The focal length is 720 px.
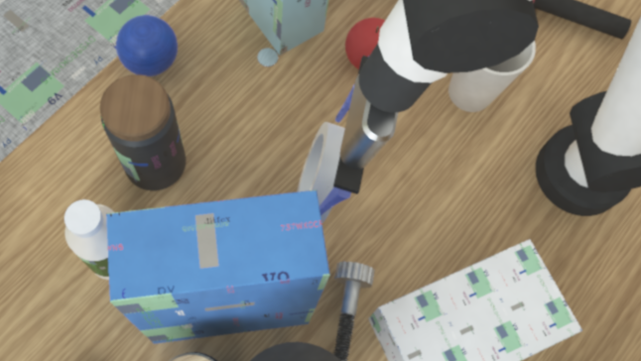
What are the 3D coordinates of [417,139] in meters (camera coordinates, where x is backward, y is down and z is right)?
(-0.807, -0.046, 0.107)

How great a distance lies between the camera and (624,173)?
0.68m

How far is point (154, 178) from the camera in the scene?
0.72 meters

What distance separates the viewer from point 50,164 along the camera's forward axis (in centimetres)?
76.2

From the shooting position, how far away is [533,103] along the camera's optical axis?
834mm

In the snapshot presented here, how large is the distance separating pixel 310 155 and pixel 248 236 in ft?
0.80

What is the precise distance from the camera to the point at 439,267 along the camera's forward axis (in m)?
0.76

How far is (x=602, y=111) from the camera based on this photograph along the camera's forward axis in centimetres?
64.9

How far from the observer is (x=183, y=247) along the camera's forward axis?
0.51 meters

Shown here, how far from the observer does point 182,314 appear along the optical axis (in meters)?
0.58

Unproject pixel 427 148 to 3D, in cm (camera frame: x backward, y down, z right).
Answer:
(-80.4, -3.6, 11.7)

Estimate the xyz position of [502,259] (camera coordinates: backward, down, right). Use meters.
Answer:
(-0.698, 0.075, 0.172)

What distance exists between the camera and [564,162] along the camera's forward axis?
30.44 inches
